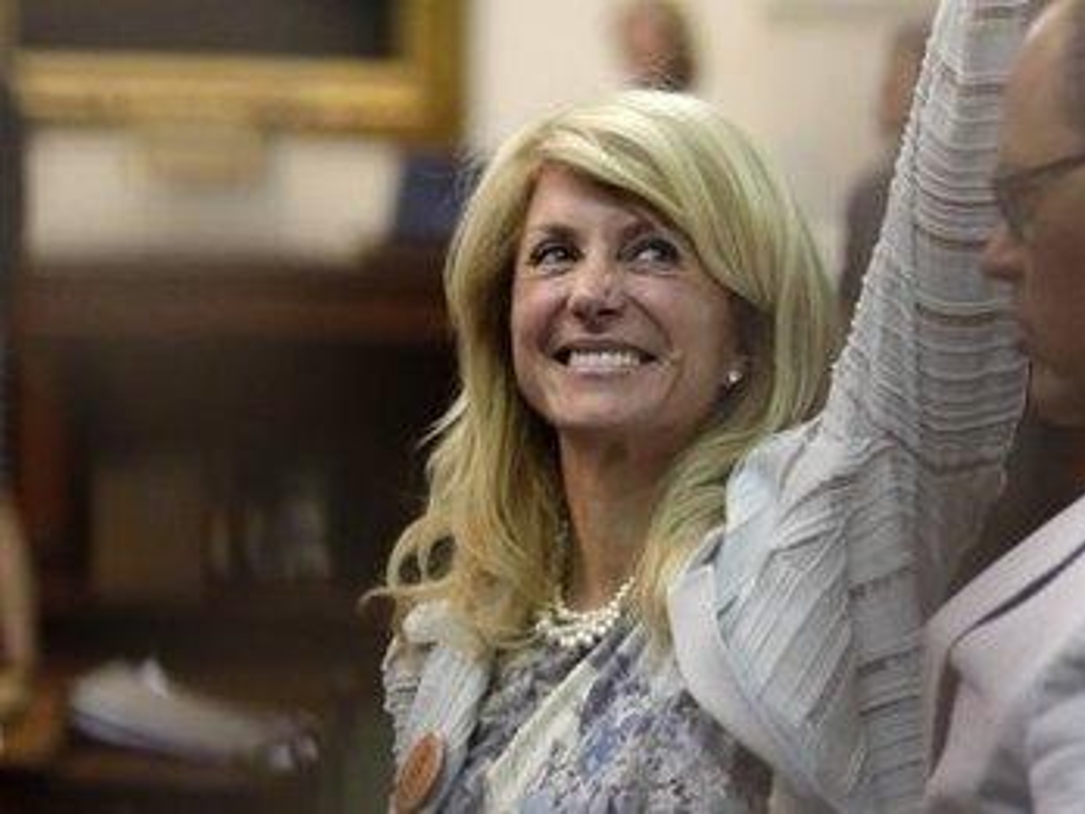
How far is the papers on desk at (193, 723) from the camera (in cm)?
514.8
